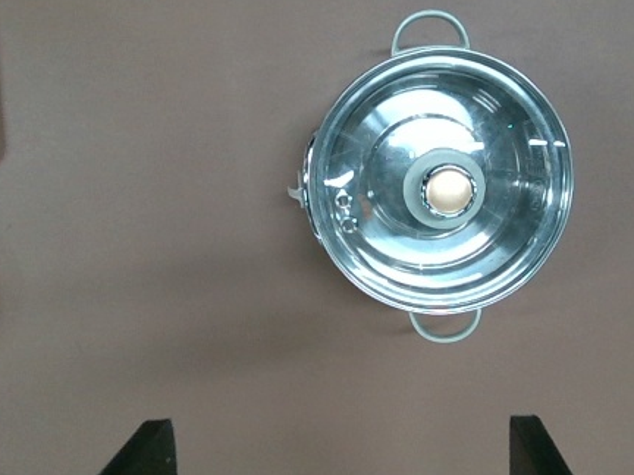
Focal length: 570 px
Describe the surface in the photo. It is a plain, smooth, brownish-grey surface with some soft shadows.
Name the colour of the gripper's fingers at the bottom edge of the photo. Black.
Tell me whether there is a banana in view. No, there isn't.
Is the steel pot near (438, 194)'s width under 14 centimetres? No.
